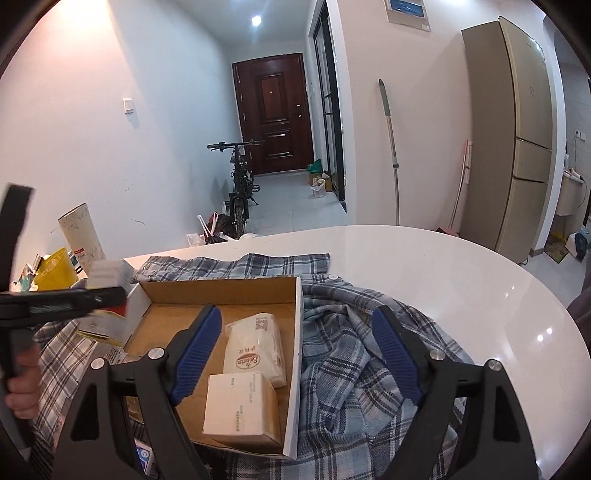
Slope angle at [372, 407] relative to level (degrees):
14 deg
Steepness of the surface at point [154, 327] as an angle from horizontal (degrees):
3 deg
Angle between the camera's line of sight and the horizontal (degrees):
29 deg
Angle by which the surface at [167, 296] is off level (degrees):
85 deg
